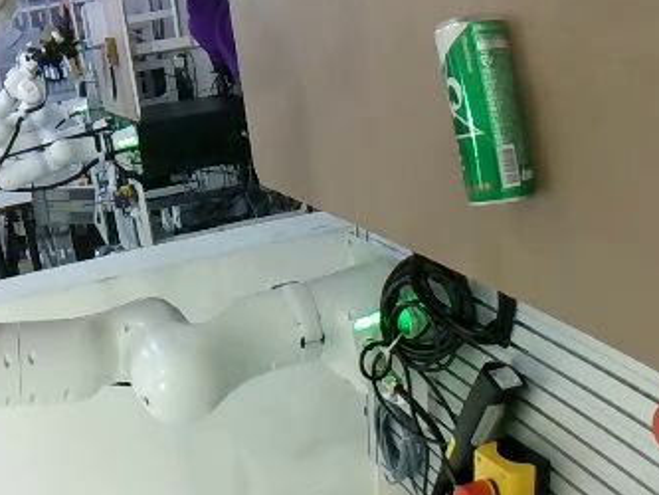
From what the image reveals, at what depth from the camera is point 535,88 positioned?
0.502 m

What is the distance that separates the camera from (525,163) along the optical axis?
0.509 meters

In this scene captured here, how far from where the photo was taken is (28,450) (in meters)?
1.121

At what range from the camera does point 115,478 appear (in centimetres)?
117.2

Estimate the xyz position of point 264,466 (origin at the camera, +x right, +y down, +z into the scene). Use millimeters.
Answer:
(-112, 392, 1256)

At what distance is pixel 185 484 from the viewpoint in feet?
3.980

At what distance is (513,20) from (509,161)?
0.107 metres

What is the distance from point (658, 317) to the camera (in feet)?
1.426

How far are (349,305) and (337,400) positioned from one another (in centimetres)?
35.8

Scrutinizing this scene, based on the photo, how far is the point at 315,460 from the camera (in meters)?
1.288

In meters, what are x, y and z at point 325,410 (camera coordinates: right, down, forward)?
(-0.003, 0.292, 1.281)

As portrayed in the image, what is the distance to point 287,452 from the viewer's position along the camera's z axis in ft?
4.156

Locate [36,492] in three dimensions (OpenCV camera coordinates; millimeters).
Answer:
(-505, 424, 1135)

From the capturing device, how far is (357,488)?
1.325 m

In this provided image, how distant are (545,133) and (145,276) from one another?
31.55 inches
